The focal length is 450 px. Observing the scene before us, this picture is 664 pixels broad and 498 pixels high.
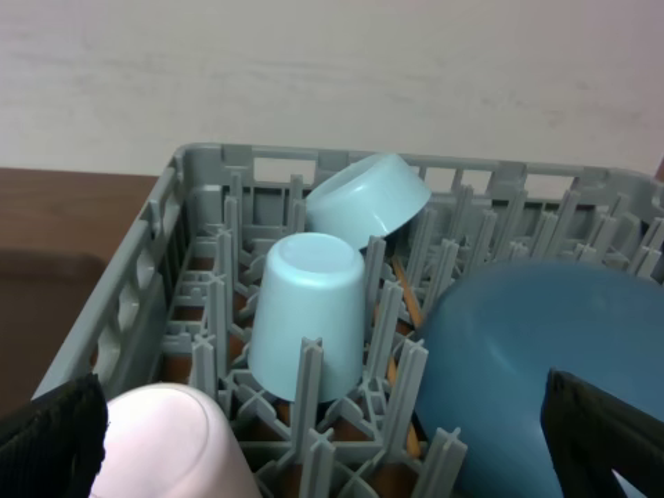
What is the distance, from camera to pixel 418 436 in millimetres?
270

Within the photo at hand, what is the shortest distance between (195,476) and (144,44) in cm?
51.6

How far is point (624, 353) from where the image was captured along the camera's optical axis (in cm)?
22.2

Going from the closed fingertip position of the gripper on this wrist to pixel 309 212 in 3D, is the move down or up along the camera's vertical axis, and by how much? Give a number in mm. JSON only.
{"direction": "up", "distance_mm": 66}

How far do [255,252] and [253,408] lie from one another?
0.194 meters

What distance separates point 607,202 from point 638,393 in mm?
358

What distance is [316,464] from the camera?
0.599 feet

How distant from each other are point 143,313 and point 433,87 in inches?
17.83

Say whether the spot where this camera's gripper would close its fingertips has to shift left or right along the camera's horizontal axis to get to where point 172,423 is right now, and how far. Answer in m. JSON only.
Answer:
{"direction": "left", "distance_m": 0.054}

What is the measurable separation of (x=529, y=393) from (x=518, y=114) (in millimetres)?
492

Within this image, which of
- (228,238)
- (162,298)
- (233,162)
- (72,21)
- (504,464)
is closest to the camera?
(504,464)

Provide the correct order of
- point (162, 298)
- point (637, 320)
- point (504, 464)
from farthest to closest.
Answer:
point (162, 298), point (637, 320), point (504, 464)

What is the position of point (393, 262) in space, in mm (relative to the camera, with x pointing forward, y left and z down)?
(427, -57, 12)

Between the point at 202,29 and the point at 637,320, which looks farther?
the point at 202,29

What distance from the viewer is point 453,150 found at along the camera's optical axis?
2.016 ft

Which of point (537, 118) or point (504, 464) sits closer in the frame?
point (504, 464)

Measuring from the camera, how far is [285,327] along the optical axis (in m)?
0.250

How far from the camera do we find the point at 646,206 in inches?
18.57

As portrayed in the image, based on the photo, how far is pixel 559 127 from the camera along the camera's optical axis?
61.1 cm

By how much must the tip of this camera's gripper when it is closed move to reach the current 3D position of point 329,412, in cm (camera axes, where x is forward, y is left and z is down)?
(17.8, -0.2, 6.5)

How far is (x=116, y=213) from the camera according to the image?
498 mm

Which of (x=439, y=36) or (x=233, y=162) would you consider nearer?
(x=233, y=162)

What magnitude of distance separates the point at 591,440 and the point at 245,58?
545 mm

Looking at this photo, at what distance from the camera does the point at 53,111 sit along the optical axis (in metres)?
0.543

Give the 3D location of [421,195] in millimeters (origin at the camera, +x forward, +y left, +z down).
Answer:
(374, -73, -44)

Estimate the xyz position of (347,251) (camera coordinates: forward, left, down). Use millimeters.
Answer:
(265, -9, 1)

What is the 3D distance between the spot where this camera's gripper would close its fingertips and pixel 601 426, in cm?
5.3
